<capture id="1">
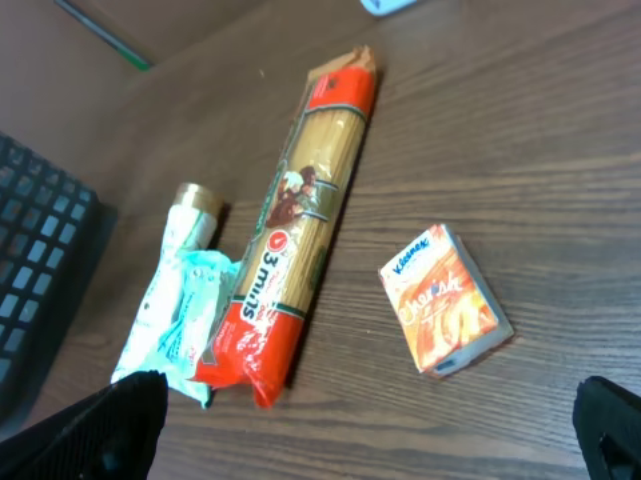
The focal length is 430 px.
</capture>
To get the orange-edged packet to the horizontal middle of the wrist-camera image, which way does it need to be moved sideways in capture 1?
left
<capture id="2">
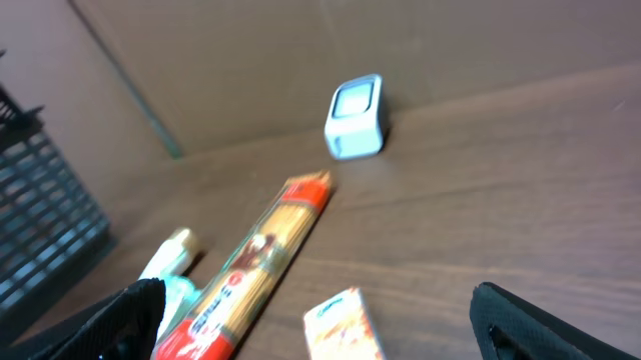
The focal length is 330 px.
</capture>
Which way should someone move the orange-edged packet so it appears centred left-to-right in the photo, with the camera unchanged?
right
